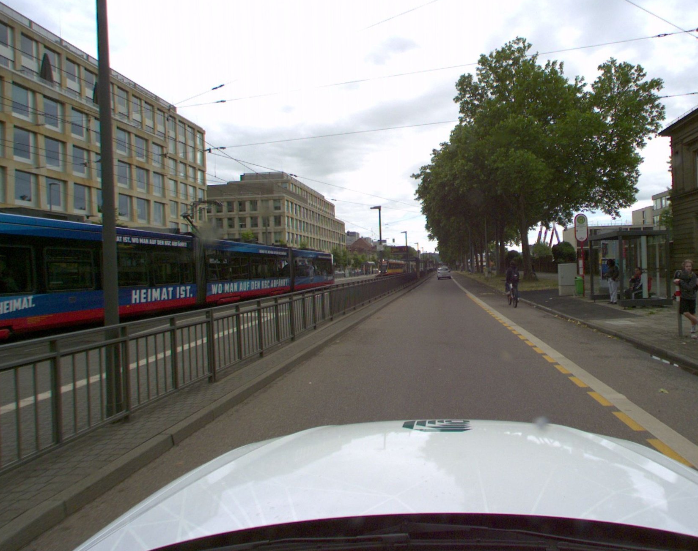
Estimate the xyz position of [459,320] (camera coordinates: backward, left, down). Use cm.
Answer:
(-1190, -337, 133)

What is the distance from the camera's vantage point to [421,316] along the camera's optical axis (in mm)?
13293

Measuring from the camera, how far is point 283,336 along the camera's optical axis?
30.0 feet

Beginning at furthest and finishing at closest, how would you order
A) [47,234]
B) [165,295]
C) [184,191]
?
[184,191] → [165,295] → [47,234]

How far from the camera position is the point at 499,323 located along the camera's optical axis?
10905mm

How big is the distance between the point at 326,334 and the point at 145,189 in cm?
5388

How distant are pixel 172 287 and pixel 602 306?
16.4 metres

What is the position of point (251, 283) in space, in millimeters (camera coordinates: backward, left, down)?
(-24780, 5150, 431)

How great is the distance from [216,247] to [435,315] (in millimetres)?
12343

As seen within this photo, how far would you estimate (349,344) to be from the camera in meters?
8.71

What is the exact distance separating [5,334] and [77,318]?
2.08 meters

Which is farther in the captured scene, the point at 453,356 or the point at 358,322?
the point at 358,322

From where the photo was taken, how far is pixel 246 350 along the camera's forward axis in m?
8.13

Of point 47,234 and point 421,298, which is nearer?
point 47,234

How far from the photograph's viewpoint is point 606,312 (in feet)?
37.1

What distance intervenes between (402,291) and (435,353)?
20.1 meters

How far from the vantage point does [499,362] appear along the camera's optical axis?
6.39 meters

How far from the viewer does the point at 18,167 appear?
41.2 meters

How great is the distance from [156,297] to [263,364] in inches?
472

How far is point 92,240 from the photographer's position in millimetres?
14689

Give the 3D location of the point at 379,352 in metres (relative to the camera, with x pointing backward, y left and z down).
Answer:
(-7.66, -0.63, 1.40)

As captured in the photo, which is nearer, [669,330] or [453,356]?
[453,356]

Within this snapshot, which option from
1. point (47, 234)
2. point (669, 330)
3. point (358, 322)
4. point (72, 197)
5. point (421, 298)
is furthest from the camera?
point (72, 197)
